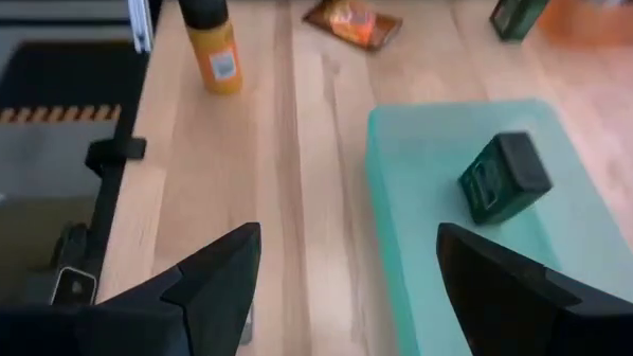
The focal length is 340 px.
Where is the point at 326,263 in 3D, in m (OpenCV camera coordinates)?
(0.009, 0.079, 0.316)

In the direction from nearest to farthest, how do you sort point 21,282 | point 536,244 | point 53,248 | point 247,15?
point 21,282 < point 53,248 < point 536,244 < point 247,15

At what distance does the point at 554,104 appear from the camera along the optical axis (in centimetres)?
42.3

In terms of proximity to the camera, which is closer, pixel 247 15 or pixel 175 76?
pixel 175 76

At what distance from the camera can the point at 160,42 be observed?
1.478 ft

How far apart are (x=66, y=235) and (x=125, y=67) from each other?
0.291 metres

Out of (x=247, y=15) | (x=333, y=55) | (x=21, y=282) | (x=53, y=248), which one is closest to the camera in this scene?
(x=21, y=282)

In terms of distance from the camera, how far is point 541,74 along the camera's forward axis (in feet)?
1.470

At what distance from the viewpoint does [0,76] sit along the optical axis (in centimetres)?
60.4

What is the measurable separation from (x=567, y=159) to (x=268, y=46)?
1.196 ft

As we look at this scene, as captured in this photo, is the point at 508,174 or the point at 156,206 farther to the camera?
the point at 156,206

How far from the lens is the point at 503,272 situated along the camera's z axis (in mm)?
73

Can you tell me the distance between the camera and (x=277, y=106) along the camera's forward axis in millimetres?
405

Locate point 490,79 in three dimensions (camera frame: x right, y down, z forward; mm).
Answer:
(225, -127, 440)

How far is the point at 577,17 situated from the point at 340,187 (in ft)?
1.274

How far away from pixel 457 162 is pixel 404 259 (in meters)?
0.130

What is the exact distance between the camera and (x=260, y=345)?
28.1 centimetres

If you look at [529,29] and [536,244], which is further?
[529,29]

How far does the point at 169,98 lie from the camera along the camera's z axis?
15.94 inches

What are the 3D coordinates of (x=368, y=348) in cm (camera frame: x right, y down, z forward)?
(4.3, 14.1, 28.3)

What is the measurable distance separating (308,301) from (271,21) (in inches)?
14.89

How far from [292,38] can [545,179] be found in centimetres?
34.7

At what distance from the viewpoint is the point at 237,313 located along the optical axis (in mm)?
84
